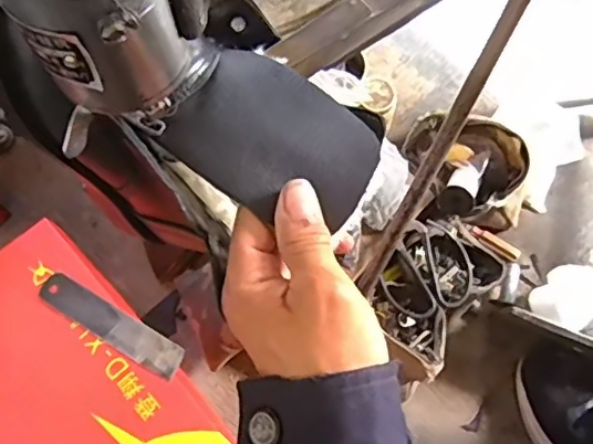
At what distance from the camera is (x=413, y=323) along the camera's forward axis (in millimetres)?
699

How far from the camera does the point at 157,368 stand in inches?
23.87

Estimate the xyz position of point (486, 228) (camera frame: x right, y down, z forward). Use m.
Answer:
(0.235, 0.008, 0.788)

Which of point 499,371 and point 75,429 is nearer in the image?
point 75,429

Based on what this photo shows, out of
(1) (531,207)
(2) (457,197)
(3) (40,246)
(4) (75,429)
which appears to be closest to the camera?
(4) (75,429)

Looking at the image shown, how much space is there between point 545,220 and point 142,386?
20.92 inches

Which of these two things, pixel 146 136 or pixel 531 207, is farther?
pixel 531 207

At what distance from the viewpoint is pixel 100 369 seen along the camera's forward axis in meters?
0.604

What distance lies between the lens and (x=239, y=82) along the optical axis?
1.092 feet

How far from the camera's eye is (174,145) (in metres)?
0.326

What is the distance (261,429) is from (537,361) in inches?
21.09

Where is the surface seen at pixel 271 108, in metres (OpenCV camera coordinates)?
(-0.013, -0.059, 0.331)

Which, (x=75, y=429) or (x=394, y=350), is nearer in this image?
(x=75, y=429)

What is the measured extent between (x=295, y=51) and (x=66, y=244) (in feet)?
1.302

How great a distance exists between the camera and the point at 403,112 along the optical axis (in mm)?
881

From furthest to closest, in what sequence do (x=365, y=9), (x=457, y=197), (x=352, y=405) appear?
(x=457, y=197) → (x=365, y=9) → (x=352, y=405)

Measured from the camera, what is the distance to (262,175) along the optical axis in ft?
1.071

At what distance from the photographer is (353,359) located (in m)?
0.285

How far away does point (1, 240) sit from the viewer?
76.9 centimetres

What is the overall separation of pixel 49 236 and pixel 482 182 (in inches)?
18.98

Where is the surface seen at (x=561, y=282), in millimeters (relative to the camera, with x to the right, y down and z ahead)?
(303, 69, 726)

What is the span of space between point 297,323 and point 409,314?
0.424m

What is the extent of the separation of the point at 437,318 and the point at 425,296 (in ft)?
0.091
